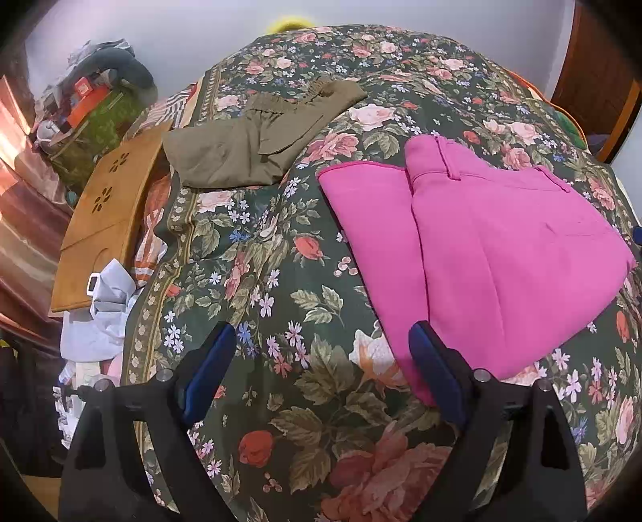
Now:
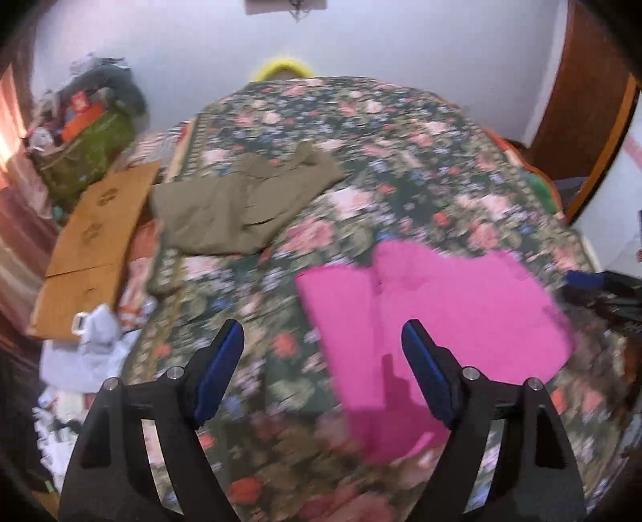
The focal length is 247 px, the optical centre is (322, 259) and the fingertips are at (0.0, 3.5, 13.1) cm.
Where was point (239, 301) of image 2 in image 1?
[257, 230]
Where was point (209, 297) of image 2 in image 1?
[224, 230]
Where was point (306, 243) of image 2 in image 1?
[329, 152]
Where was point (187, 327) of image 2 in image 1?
[200, 263]
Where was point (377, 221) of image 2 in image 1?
[404, 130]
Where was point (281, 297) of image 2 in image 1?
[301, 201]
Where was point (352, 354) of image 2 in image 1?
[388, 257]
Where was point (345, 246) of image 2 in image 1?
[372, 151]
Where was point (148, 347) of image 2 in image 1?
[156, 290]
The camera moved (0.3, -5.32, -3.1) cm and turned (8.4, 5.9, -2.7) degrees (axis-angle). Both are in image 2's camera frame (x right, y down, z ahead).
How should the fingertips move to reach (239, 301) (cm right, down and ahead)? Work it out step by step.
Match in image 1: (257, 230)
Lens distortion: small
With the camera's turn undone = (257, 230) rotated by (-8.4, -5.9, 2.7) degrees = (230, 262)
Disparity in y = 262 - 301 = -39 px
Pixels from centre = 262 - 259 = 3 px
Depth = (focal length * move down - pixels from centre * move ahead) / disparity = (247 * (-5.32) - 3 * (-3.1)) / (-39) = (-1314.04 - (-9.3)) / (-39) = -1304.74 / (-39) = 33.5 cm
Right of the camera: about -11.8 cm
Down from the camera: about 6.0 cm
Offset = (right, down, depth) - fingertips = (-11.8, 6.0, 33.5) - (0.0, 3.5, 13.1) = (-11.8, 2.5, 20.4) cm
Between the fingers? no
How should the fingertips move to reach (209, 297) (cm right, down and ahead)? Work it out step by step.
Match in image 1: (224, 230)
Lens distortion: too large to triangulate
Depth: about 31.2 cm
Right of the camera: about -15.5 cm
Down from the camera: about 5.3 cm
Offset = (right, down, depth) - fingertips = (-15.5, 5.3, 31.2) - (0.0, 3.5, 13.1) = (-15.5, 1.8, 18.1) cm
Between the fingers? no
